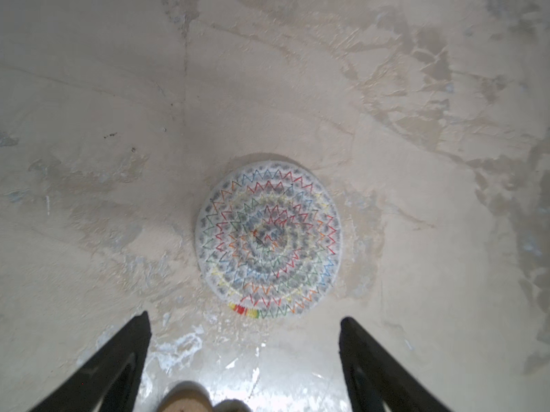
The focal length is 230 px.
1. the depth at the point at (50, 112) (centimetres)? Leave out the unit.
13.5
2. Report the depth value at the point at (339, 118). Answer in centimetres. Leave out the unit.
19.0
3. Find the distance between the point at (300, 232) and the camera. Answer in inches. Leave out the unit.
6.7
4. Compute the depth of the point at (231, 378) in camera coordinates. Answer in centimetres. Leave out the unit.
15.9
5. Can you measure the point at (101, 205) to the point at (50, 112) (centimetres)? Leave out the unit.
6.9
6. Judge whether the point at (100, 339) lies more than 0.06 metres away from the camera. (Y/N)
Y.
